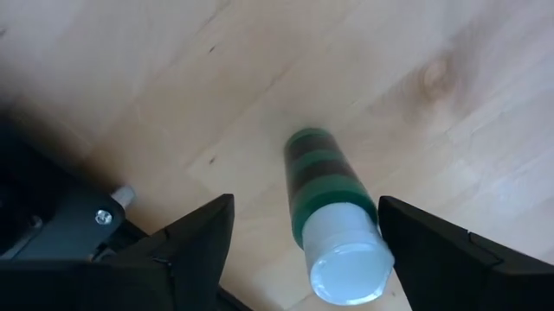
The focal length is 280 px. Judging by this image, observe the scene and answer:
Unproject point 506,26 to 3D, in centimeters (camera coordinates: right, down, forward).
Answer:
(12.3, -7.2, 15.0)

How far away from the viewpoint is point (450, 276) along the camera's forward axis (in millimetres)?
68

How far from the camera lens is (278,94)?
6.31 inches

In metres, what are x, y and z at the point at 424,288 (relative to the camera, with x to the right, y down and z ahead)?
(0.041, 0.037, 0.078)

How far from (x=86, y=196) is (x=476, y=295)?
0.180m

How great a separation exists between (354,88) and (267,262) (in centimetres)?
13.7

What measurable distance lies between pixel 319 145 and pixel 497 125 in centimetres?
12.0

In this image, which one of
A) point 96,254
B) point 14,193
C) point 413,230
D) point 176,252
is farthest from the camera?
point 96,254

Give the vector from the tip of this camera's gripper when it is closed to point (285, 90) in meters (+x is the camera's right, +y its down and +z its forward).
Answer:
(-0.007, -0.058, 0.050)

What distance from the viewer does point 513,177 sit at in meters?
0.188

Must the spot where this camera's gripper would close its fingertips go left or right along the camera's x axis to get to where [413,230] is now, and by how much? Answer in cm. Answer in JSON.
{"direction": "right", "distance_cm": 2.9}

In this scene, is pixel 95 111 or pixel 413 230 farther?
pixel 95 111

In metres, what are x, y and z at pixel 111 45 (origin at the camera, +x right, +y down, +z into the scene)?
(-0.089, -0.060, 0.147)

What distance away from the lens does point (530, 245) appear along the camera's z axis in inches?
8.38

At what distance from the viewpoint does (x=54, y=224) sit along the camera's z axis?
0.523ft

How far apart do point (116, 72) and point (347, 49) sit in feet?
0.417

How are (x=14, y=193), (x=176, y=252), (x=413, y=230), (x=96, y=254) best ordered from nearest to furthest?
(x=176, y=252)
(x=413, y=230)
(x=14, y=193)
(x=96, y=254)

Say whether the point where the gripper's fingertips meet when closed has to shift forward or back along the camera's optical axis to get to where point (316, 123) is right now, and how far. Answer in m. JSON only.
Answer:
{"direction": "forward", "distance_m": 0.059}

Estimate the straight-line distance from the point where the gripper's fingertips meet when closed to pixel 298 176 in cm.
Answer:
1.6

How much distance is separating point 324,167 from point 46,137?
165 millimetres

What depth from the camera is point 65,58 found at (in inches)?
5.84

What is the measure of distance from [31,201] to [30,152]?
2.8 cm

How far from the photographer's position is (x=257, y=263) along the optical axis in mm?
208

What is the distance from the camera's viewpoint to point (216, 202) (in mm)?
96

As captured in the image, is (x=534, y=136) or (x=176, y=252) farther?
(x=534, y=136)

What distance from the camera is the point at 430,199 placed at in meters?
0.192
